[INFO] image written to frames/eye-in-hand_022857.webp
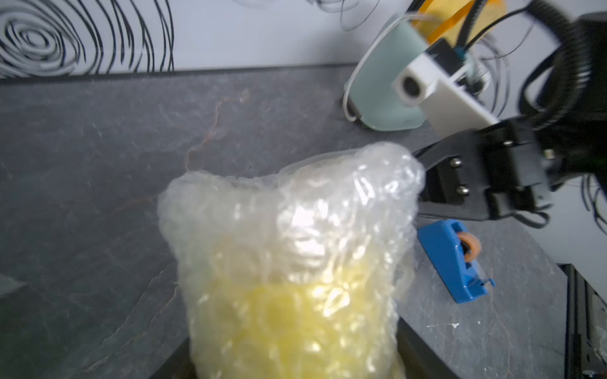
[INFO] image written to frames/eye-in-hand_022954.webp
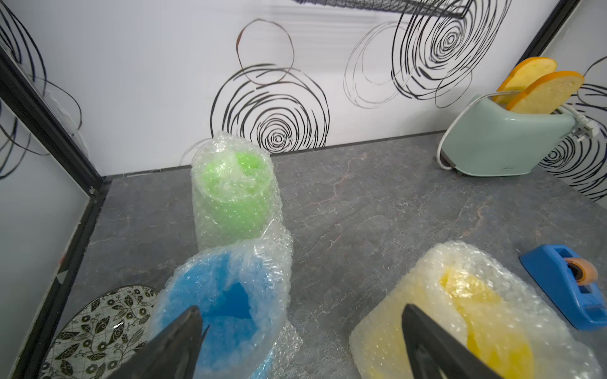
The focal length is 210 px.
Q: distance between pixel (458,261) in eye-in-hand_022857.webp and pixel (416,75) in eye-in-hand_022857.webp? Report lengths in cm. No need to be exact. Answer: 27
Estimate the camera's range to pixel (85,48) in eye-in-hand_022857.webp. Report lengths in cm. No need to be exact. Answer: 27
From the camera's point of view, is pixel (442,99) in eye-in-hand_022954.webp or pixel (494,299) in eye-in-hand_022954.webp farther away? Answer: pixel (442,99) in eye-in-hand_022954.webp
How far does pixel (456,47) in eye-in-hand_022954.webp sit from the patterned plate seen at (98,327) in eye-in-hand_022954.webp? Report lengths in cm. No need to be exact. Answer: 89
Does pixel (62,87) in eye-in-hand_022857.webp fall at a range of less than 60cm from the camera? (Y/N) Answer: Y
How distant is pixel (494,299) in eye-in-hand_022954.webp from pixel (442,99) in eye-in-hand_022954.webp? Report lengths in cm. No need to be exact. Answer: 67
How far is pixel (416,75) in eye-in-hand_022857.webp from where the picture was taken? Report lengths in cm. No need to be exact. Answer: 19
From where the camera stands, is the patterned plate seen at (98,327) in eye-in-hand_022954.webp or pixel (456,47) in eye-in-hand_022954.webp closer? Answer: patterned plate seen at (98,327) in eye-in-hand_022954.webp
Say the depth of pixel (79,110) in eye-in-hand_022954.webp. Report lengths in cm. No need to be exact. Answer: 39
